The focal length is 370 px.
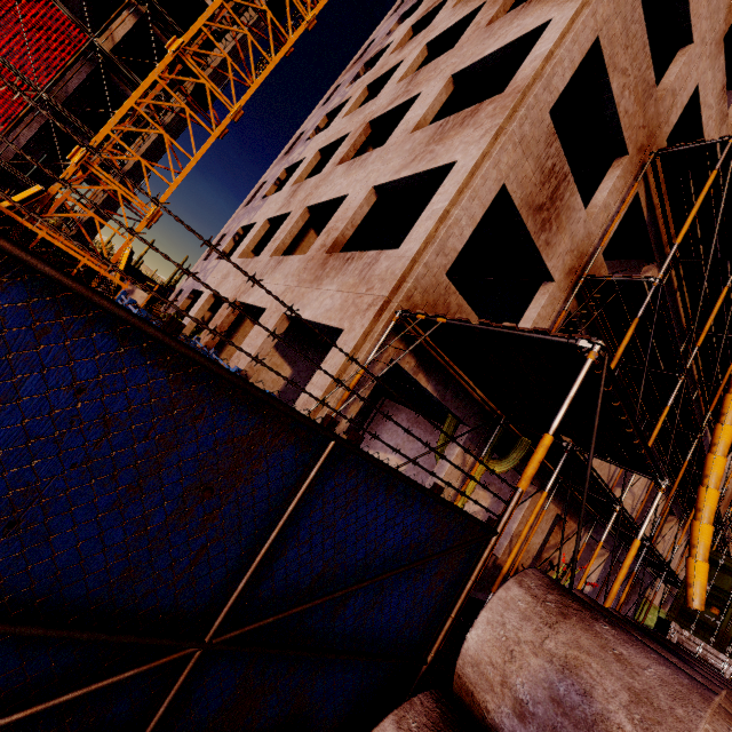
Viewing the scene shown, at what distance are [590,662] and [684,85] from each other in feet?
46.8

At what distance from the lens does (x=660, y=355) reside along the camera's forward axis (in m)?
9.77

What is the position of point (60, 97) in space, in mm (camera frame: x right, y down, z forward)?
(-16902, -14817, 20219)

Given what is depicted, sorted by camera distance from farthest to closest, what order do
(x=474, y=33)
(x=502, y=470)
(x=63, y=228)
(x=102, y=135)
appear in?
(x=63, y=228) > (x=102, y=135) > (x=474, y=33) > (x=502, y=470)

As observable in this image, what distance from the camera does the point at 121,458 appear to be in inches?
55.4

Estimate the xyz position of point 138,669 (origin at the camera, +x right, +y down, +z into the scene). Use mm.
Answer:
(-971, 1299, 1565)

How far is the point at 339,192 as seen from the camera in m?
10.9

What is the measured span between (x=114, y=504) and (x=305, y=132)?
2458 centimetres

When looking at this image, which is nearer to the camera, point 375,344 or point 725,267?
point 375,344

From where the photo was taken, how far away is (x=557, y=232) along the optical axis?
26.9 feet

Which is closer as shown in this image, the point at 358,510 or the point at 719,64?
the point at 358,510

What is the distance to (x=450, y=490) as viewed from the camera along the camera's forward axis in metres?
8.06

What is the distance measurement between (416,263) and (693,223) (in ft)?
31.6

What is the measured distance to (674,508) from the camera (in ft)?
64.0

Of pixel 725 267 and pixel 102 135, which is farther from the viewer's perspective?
pixel 102 135

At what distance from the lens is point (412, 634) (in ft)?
9.03

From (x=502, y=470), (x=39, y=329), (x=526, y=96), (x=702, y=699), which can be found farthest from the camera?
(x=502, y=470)

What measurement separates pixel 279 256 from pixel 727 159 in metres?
11.7

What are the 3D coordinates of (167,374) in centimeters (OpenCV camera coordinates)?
(-78, 3, 143)

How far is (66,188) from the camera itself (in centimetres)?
112

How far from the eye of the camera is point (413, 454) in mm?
14219

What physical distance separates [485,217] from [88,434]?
9.18m

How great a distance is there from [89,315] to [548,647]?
3.16 meters
